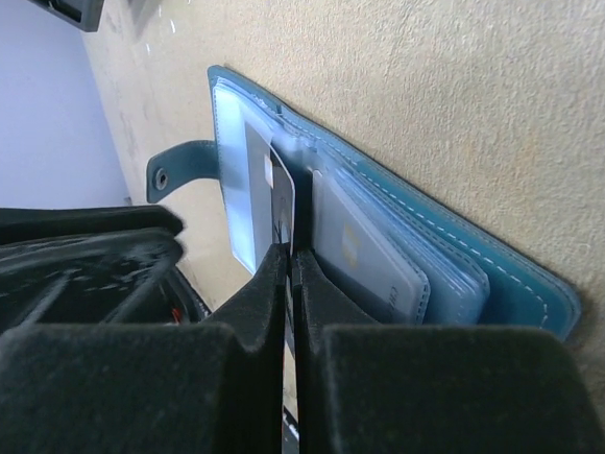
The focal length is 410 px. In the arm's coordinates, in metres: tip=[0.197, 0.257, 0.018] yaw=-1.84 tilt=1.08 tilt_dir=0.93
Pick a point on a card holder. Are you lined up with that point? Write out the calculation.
Card holder: at (527, 294)
Where the gripper would land if lowered vertically: (314, 244)
Gap right in the picture ≈ 0.077 m
Gap up in the picture ≈ 0.040 m, after correcting for the viewing angle (in raw pixels, the point is below the landing spot)
Picture right, in the arm's axes = (cos(yaw), sin(yaw)) = (cos(-1.84), sin(-1.84)) = (-0.266, -0.964)
Picture up, in the arm's axes = (-sin(yaw), cos(yaw)) = (0.964, -0.266)
Move = gap right × picture right + gap up × picture up = 0.077 × (-0.266, -0.964) + 0.040 × (0.964, -0.266) = (0.018, -0.085) m
Target = tip + move = (0.197, 0.257) + (0.018, -0.085) = (0.215, 0.172) m
Length of the move = √(0.018² + (-0.085)²) = 0.087 m
Lined up (within 0.02 m)? 0.087 ≥ 0.02, so no
